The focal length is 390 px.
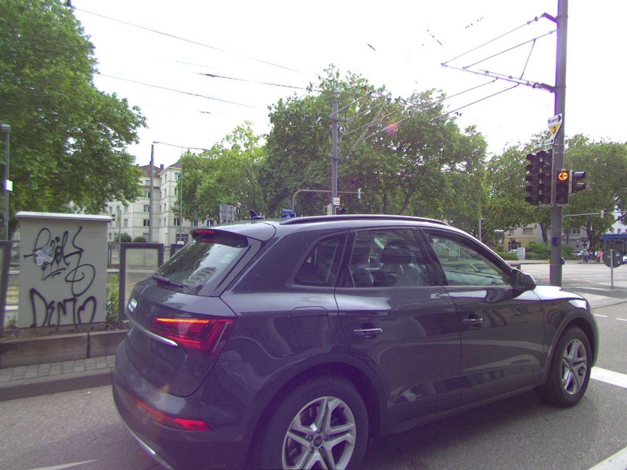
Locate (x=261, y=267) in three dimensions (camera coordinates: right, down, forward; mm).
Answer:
(-292, 176, 2152)

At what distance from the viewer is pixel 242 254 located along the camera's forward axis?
6.93 ft

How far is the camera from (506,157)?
76.0 metres

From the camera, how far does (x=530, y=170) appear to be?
34.2 feet

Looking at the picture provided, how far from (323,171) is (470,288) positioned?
4025 centimetres

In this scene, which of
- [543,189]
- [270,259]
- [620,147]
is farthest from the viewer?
[620,147]

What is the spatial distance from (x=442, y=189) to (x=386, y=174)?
5.77m

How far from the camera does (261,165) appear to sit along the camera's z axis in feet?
145

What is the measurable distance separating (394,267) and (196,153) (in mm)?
67016

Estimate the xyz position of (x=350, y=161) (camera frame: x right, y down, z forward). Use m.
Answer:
(3.59, -6.93, 37.86)

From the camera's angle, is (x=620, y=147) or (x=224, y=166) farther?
(x=620, y=147)

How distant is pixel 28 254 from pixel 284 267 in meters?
3.22

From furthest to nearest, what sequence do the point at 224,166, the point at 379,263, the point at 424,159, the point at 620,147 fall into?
the point at 620,147
the point at 224,166
the point at 424,159
the point at 379,263

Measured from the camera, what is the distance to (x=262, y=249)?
223 cm

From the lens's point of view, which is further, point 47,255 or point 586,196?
point 586,196

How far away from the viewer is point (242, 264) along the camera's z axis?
210cm

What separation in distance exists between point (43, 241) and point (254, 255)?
3011 mm

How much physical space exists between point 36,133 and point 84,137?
22.3ft

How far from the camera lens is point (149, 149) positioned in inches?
1213

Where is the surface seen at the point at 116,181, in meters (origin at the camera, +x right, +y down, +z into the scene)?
(-16.63, -4.38, 32.05)

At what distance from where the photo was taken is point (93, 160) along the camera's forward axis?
97.1 feet

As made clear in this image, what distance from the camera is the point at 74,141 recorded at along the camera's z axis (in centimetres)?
3247

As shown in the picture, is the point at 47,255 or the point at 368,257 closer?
the point at 368,257
